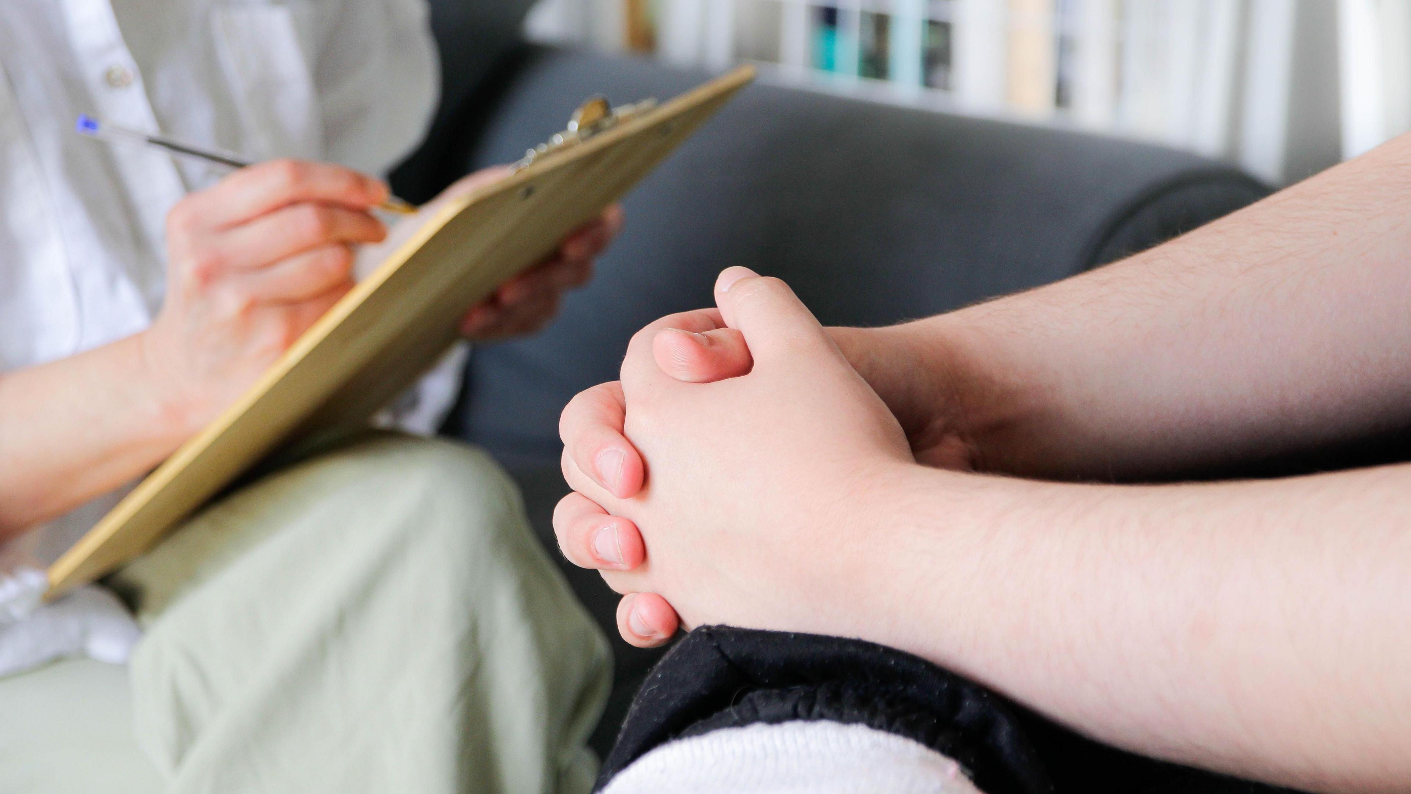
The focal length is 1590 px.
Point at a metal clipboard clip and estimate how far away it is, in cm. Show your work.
Position in the image: (586, 126)
Edges: (512, 167), (653, 99)
Apparent span = √((653 - 512)² + (167 - 99)²) = 157 px
Actual span ≈ 6.0 cm
Distance = focal length × actual span / apparent span = 1590 × 6.0 / 157 = 60.8 cm
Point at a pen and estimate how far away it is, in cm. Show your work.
Position in the image: (194, 150)
Edges: (78, 122), (414, 209)
Apparent span = √((414 - 78)² + (209 - 122)²) = 347 px
Actual span ≈ 13.2 cm
Distance = focal length × actual span / apparent span = 1590 × 13.2 / 347 = 60.5 cm
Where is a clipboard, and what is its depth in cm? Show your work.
Position in the image: (402, 315)
Edges: (53, 587), (747, 67)
Apparent span = √((747 - 53)² + (587 - 67)²) = 867 px
Actual span ≈ 32.0 cm
Distance = focal length × actual span / apparent span = 1590 × 32.0 / 867 = 58.7 cm
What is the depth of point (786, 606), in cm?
45.0
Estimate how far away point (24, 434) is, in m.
0.622
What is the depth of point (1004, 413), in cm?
53.5
